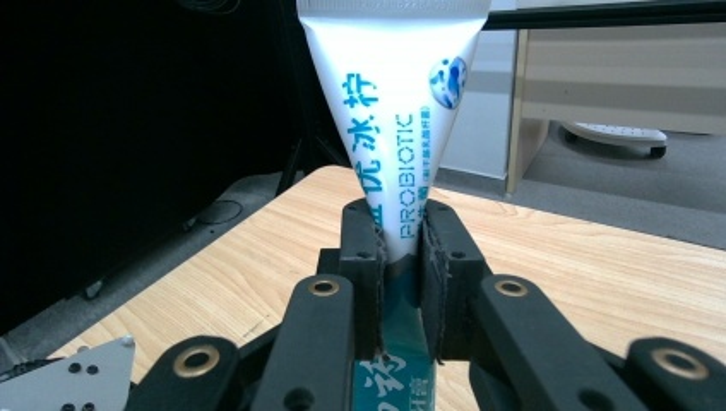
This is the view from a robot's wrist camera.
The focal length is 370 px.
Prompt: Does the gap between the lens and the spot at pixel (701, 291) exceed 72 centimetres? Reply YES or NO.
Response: NO

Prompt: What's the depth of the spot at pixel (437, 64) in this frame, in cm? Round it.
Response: It's about 8 centimetres away.

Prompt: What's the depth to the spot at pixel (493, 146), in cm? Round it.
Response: I'd estimate 141 centimetres.

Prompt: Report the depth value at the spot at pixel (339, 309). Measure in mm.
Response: It's roughly 64 millimetres from the lens.

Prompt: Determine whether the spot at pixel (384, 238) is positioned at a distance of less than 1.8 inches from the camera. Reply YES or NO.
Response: NO

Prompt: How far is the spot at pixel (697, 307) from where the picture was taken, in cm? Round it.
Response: Close to 29 centimetres.

